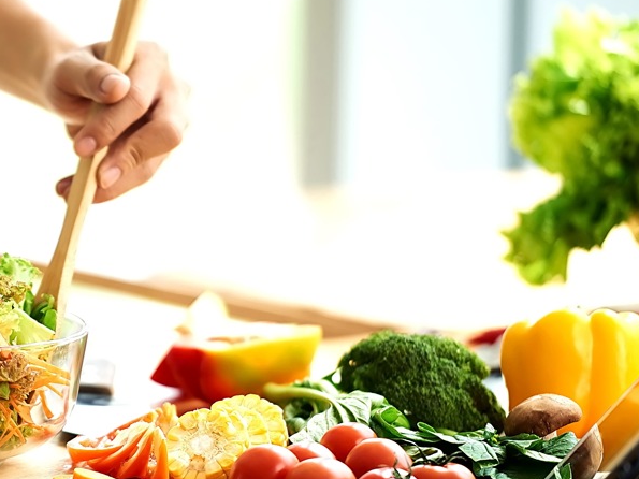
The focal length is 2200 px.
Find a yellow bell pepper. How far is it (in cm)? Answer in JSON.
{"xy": [587, 367], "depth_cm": 146.0}
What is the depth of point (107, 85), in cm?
147.6
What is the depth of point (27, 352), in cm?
133.4
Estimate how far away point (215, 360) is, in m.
1.536
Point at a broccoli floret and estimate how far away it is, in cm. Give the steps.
Location: (422, 379)
Opposite edges: (345, 353), (504, 411)
Size in pixels = sqrt((504 - 345)^2 + (411 - 353)^2) = 169 px
Actual size ≈ 11.1 cm
Distance = focal length * actual size / size in pixels = 2200 * 11.1 / 169 = 144.5 cm
